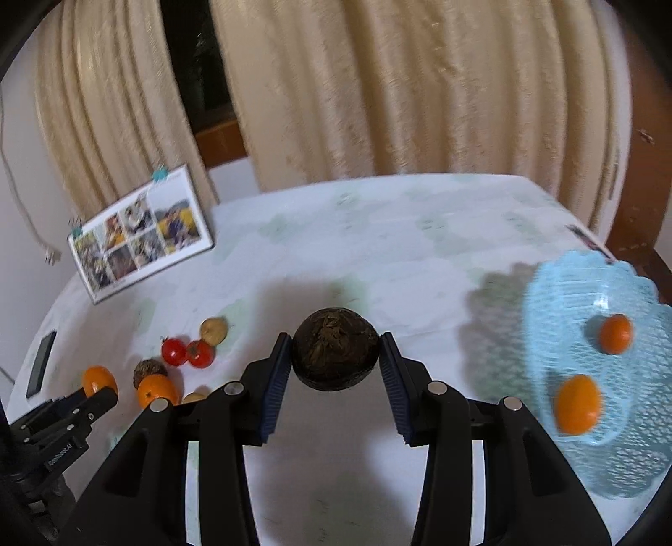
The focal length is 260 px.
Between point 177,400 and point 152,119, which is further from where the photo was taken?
point 152,119

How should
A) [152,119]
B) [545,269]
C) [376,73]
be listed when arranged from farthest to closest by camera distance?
[152,119] > [376,73] > [545,269]

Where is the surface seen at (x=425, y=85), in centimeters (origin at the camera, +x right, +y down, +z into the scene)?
(22.4, -46.3, 47.4)

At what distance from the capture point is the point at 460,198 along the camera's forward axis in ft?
1.163

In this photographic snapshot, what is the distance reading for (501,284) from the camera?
8.60 inches

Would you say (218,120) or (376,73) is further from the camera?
(218,120)

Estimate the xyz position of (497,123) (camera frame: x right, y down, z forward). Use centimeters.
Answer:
(46.0, -42.7, 52.3)

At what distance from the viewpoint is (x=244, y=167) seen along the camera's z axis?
0.676 metres

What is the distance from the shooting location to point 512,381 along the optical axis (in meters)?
0.147

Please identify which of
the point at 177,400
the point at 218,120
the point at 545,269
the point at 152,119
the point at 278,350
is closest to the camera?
the point at 278,350

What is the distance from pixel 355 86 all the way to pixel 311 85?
0.141 m

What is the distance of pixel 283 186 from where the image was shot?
0.666 meters

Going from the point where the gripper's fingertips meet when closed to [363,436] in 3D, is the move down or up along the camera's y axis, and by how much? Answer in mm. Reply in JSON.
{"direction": "down", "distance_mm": 70}

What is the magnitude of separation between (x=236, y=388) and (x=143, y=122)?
2.389 feet

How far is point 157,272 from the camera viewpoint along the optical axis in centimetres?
36.3

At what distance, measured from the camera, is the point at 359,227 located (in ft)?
1.107

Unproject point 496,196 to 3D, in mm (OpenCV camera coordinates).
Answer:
(266, -129, 346)

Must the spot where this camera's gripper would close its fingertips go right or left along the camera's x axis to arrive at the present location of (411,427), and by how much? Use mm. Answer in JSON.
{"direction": "right", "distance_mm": 22}

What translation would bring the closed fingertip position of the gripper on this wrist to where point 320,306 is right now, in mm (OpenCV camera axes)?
(-13, -7, 115)

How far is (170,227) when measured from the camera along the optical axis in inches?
13.69

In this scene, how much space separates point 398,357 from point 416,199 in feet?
1.083

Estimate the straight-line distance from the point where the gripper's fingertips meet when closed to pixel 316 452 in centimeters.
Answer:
8.3

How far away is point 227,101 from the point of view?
2.126ft

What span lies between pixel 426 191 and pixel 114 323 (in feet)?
1.752

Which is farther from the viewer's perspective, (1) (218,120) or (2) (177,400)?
(1) (218,120)

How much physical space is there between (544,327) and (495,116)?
66.8cm

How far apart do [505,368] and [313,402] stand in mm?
148
